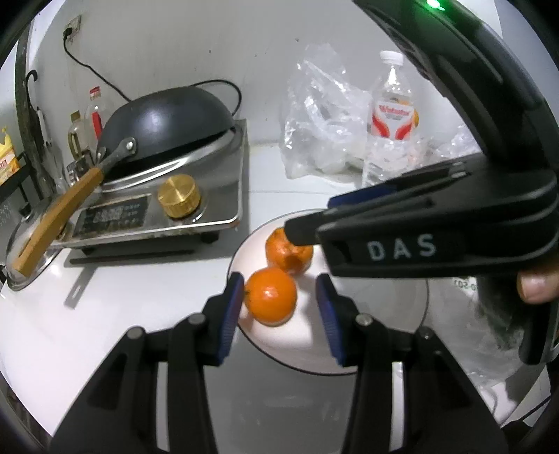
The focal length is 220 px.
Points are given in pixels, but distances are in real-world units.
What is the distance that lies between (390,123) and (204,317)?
26.8cm

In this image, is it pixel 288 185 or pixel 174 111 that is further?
pixel 288 185

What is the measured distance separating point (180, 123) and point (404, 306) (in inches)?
14.50

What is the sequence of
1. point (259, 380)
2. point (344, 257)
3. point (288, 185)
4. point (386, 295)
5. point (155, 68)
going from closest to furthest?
point (344, 257) < point (259, 380) < point (386, 295) < point (288, 185) < point (155, 68)

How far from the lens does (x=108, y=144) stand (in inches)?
9.63

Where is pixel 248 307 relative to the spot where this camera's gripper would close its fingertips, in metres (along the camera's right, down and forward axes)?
(-0.021, 0.024, 0.015)

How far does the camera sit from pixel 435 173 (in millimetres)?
97

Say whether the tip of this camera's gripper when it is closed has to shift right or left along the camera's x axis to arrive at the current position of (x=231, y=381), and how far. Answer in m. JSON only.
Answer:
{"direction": "left", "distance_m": 0.035}

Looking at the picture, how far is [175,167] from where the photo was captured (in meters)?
0.246

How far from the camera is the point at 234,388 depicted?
0.408ft

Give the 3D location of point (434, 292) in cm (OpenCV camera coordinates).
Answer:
(16.3, 6.9, 17.1)

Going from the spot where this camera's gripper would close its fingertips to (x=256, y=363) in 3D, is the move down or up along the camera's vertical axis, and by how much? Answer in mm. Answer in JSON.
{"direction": "down", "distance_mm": 73}

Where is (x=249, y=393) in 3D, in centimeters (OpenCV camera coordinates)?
(-2.1, 12.4, 12.1)

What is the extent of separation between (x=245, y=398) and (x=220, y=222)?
148 millimetres

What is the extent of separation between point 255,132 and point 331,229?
56.0 centimetres

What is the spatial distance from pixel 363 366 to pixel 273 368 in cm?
11.1

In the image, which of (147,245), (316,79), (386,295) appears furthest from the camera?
(316,79)

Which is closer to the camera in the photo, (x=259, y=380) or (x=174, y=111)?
(x=259, y=380)

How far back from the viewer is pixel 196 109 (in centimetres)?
30.2

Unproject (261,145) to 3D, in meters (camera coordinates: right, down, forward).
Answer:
(-0.044, -0.219, 0.557)

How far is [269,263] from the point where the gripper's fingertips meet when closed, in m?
0.059

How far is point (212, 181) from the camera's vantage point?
0.707 feet

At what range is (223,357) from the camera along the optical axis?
0.069 m

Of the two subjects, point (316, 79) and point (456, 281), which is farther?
point (316, 79)

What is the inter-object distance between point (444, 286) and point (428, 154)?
10.89 inches

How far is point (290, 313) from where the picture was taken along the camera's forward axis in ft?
0.496

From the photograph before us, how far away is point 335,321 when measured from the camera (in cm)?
7.8
